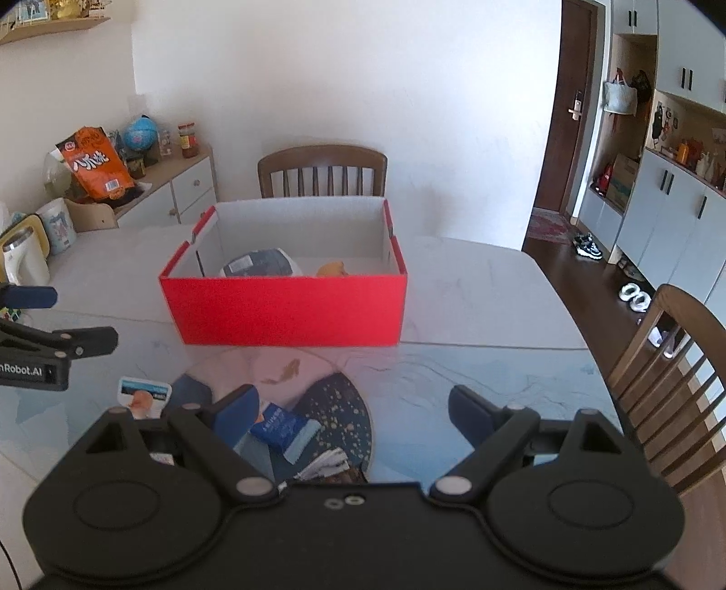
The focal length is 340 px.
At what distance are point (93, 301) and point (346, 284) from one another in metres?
0.479

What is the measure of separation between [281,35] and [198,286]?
3.481ft

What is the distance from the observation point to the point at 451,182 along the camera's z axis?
3.869 feet

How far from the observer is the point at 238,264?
45.6 centimetres

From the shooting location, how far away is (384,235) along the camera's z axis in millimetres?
495

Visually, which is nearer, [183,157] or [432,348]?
[432,348]

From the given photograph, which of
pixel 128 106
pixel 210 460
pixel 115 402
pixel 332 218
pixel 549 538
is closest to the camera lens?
pixel 549 538

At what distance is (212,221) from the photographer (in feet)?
1.579

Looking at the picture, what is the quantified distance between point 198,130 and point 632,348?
5.343 ft

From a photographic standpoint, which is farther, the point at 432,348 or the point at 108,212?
the point at 108,212

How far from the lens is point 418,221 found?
130.4 cm

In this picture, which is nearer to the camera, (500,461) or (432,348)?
(500,461)

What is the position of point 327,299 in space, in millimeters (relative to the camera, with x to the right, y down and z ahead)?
(-30, -12, 358)

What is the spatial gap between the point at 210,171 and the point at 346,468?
1.263 meters

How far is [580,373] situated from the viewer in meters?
0.375

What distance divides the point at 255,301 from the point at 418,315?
0.222 metres

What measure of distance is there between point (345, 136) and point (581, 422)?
1228mm

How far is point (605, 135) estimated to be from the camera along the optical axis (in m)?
1.960

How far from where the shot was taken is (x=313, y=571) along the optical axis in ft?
0.122

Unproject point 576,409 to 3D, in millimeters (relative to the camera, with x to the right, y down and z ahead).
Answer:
(269, 121, 334)

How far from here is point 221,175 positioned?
1.226 metres

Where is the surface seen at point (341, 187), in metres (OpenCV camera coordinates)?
(-0.054, -0.456, 1.201)

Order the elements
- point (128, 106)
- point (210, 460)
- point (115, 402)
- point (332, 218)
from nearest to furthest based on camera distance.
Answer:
point (210, 460) < point (115, 402) < point (332, 218) < point (128, 106)
